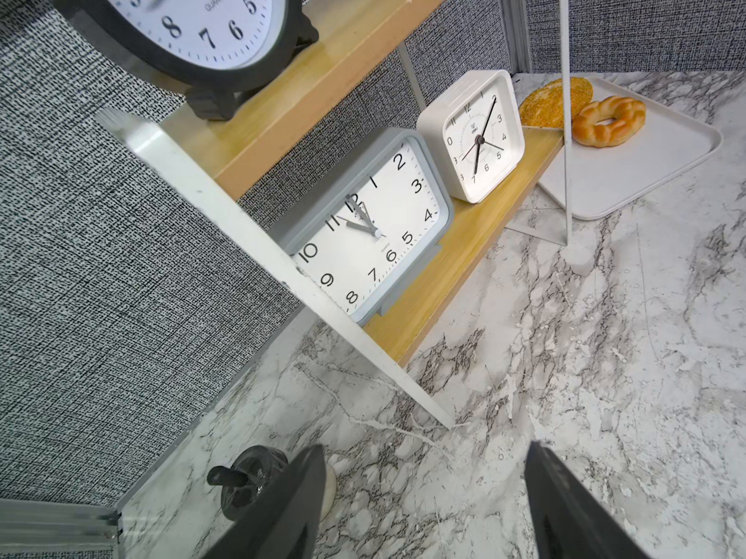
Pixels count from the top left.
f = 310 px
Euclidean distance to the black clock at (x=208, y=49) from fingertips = 20.5 centimeters
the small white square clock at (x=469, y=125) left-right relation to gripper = right
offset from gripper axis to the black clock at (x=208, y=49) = 10.7 centimeters to the left; 11.6 centimeters up
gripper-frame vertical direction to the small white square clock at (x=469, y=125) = up
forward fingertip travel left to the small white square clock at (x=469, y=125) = 23.8 centimeters
